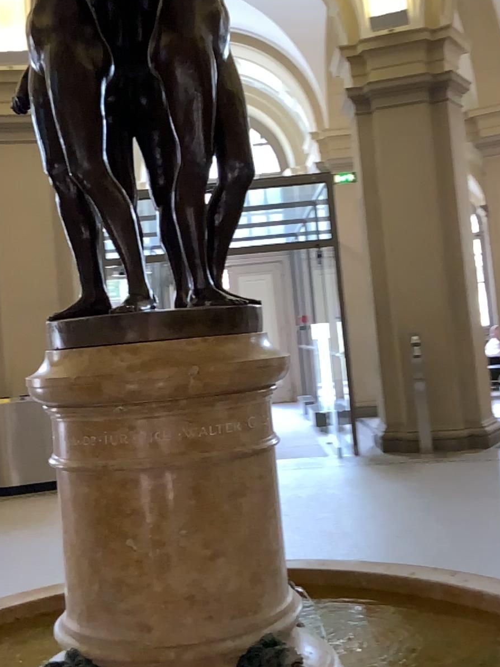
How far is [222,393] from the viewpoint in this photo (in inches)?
64.8

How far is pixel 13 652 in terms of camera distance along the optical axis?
7.85 feet

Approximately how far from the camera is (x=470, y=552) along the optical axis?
2.63m

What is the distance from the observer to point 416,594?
245cm

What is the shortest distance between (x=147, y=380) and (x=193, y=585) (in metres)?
0.38

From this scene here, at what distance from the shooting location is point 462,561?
8.24ft

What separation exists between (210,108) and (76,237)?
14.4 inches

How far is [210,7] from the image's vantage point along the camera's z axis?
172 cm

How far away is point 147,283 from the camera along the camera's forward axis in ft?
6.18

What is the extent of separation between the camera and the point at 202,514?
1636mm

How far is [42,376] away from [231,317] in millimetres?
373

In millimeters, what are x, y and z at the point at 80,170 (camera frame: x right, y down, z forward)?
(-323, -310, 1676)

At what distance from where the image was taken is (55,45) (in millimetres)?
1667

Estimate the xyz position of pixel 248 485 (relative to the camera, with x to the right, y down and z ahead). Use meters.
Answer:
(0.00, 0.28, 1.69)

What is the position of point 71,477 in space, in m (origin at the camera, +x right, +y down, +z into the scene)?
(-0.33, 0.27, 1.67)

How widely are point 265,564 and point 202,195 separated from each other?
715mm
